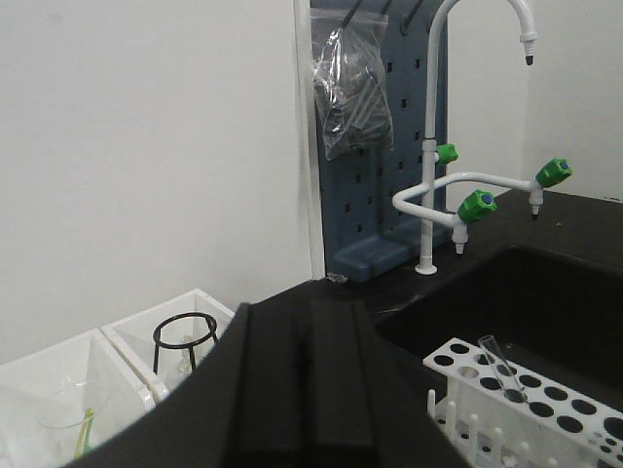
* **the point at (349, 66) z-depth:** 0.880 m.
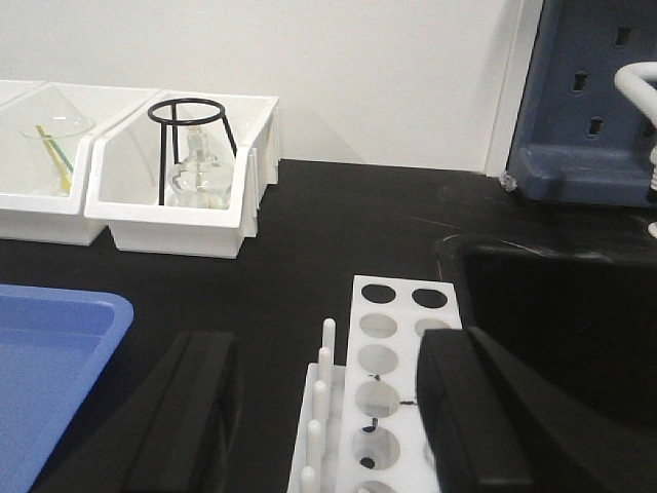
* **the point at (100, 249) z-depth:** 0.549 m.
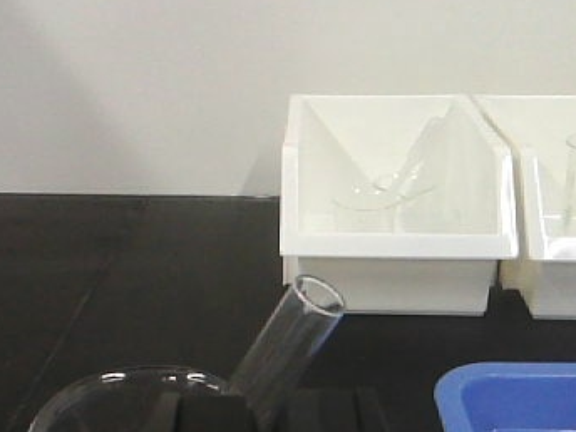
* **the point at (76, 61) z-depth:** 0.792 m.
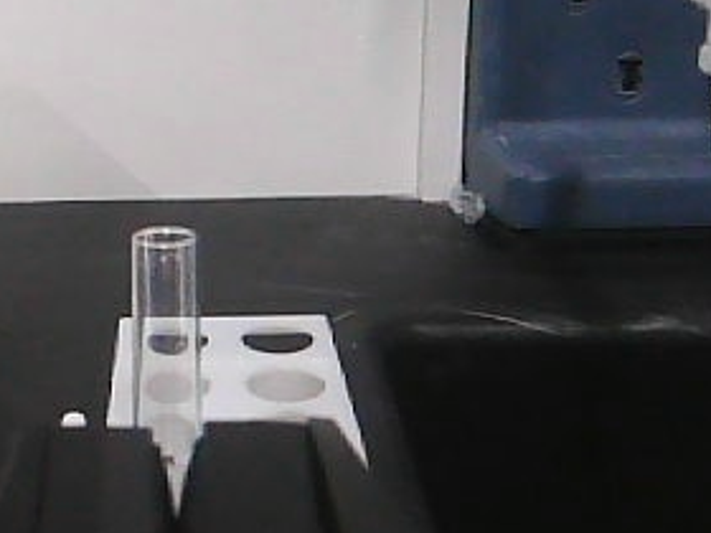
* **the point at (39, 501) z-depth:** 0.101 m.
